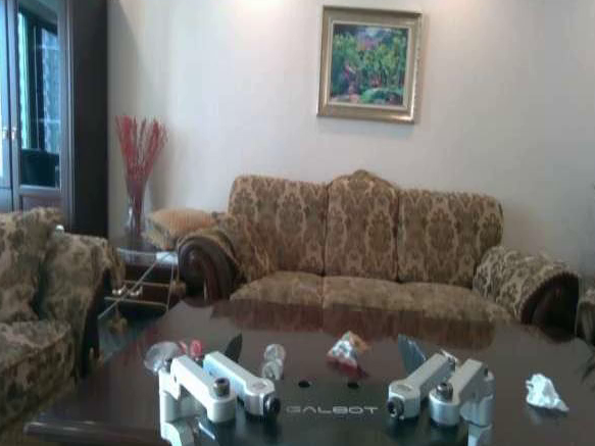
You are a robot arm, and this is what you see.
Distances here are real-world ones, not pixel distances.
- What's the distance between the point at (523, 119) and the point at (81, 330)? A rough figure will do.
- around 3.2m
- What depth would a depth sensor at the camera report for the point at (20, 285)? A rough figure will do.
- around 1.3m
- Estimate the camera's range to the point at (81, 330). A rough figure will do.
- around 1.4m
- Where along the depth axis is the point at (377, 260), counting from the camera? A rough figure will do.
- around 2.4m
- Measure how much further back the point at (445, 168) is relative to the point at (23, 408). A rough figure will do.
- around 1.6m
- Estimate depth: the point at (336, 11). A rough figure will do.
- around 2.7m
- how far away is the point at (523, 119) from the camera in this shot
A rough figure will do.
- around 2.7m
